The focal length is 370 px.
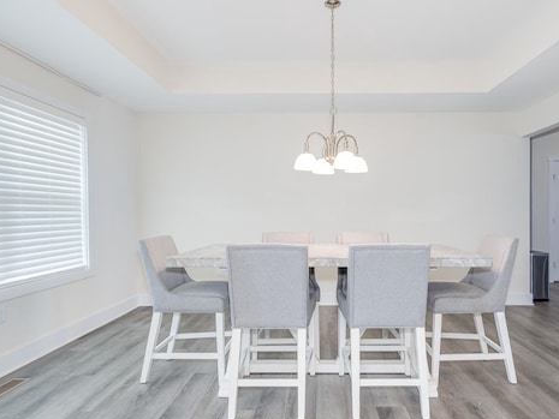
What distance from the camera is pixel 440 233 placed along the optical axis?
13.8 feet

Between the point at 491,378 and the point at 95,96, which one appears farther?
the point at 95,96

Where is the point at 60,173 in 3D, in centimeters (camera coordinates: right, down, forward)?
(-185, -30, 342)

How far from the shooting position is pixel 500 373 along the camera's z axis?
235 cm

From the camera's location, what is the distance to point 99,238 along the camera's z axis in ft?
12.7

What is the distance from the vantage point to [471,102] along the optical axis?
3.75 m

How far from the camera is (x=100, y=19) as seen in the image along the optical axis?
2.63m

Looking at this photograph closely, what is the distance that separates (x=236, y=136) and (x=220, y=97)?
0.67 meters

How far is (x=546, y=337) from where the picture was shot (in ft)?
9.79

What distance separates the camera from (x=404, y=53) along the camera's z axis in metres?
3.30

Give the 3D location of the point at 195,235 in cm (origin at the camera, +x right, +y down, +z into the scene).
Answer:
(-97, 32, 454)

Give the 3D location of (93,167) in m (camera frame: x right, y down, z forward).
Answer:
(-1.77, -0.40, 3.82)

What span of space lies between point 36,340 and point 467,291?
317 cm

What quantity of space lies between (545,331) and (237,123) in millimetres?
3828

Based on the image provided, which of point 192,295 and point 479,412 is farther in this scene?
point 192,295

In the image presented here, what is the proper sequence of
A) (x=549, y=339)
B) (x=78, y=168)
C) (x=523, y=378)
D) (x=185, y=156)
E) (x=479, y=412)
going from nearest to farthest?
(x=479, y=412), (x=523, y=378), (x=549, y=339), (x=78, y=168), (x=185, y=156)

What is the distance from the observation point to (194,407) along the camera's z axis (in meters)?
2.16

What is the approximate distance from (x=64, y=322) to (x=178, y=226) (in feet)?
5.14

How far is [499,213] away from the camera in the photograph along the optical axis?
4.14 m

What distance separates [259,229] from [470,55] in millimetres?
2842

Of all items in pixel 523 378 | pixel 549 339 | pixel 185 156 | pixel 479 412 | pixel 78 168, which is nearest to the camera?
pixel 479 412

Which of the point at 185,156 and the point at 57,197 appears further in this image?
the point at 185,156

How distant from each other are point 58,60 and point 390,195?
3349 mm
